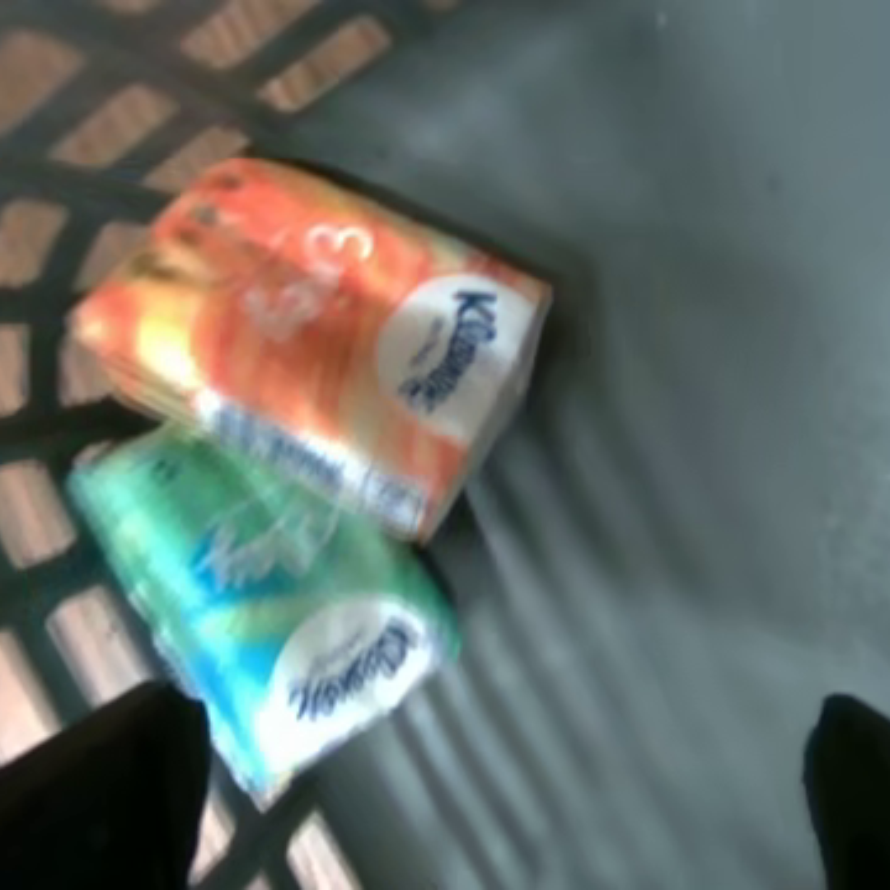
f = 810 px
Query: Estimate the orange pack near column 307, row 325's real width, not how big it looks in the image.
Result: Close to 0.075 m.
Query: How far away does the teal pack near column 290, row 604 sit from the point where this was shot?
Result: About 0.163 m from the camera.
